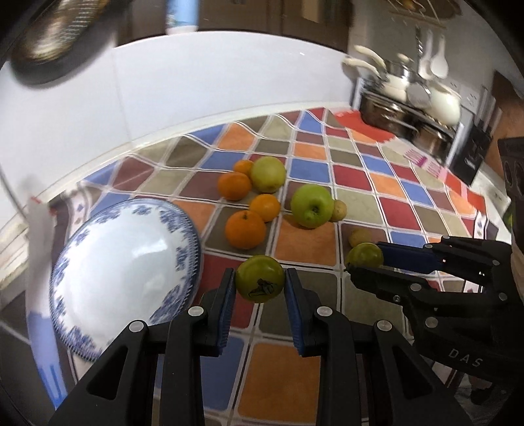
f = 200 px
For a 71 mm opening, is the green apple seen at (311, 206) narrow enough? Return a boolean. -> true
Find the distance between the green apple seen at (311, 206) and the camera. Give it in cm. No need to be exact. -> 21 cm
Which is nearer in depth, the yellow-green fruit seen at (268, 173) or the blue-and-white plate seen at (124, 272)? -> the blue-and-white plate
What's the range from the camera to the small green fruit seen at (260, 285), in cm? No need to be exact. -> 11 cm
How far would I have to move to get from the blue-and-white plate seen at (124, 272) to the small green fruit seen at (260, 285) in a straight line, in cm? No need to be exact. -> 16 cm
